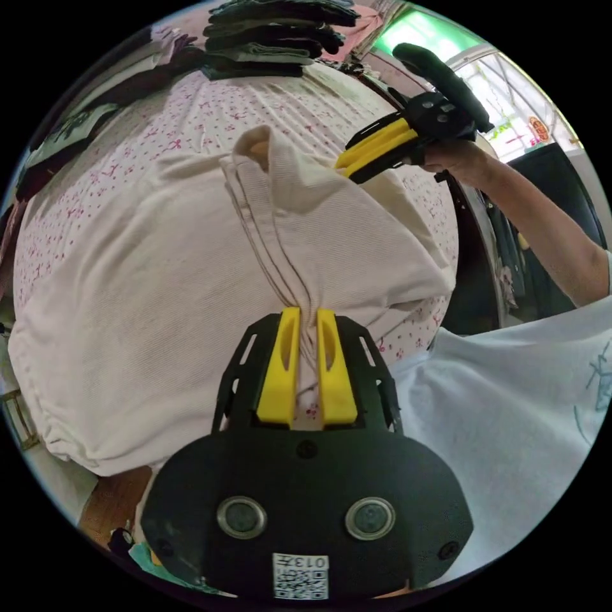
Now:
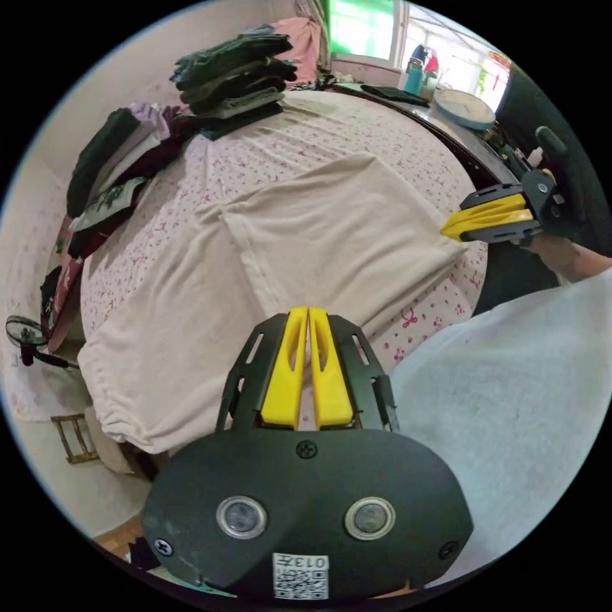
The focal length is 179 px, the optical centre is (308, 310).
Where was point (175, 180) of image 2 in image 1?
[149, 113]
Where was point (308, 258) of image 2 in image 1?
[294, 264]
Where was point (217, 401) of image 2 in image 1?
[169, 427]
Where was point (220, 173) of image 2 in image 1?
[204, 118]
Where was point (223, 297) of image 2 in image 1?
[175, 295]
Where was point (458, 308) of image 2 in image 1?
[420, 342]
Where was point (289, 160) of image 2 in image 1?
[292, 131]
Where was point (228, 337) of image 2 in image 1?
[180, 352]
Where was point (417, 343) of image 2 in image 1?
hidden
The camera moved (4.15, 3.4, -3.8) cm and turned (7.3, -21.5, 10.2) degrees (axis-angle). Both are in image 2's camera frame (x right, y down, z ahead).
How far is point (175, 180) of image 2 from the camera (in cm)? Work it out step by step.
In image 1: (149, 113)
Lens distortion: too large to triangulate
Depth ~ 26.2 cm
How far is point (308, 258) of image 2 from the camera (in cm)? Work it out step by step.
In image 1: (294, 264)
Lens distortion: small
Without the rotation = (294, 264) rotated by (-7.3, 21.5, -10.2) degrees = (356, 284)
Parallax in x = 356 - 308 = 48 px
Pixels from centre = 356 - 308 = 48 px
Depth = (focal length * move right - pixels from centre * move ahead) / parallax = (179 * 4.15 - 48 * (-3.8)) / 48 = (742.85 - (-182.4)) / 48 = 925.25 / 48 = 19.3 cm
